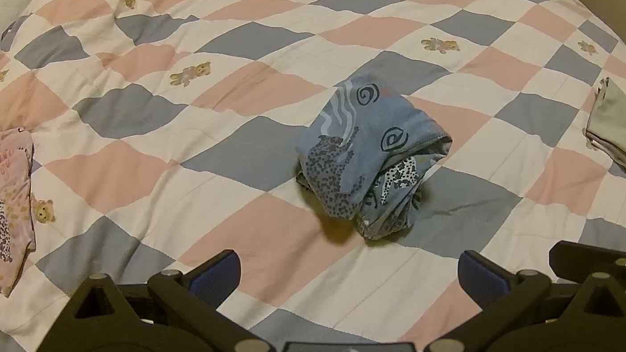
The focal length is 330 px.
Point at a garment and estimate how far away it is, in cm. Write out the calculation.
Location: (368, 150)
Edge pixels: (333, 217), (410, 102)
Span in the image = sqrt((410 - 333)^2 + (217 - 102)^2) = 138 px
Physical span ≈ 15.2 cm
Depth = focal length * physical span / span in the image = 330 * 15.2 / 138 = 36.3 cm
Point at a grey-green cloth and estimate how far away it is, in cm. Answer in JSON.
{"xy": [625, 140], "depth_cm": 46.3}
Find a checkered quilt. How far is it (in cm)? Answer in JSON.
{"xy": [167, 74], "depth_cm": 51.5}
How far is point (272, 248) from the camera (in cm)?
35.1
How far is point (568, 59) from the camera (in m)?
0.625
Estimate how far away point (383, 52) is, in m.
0.581
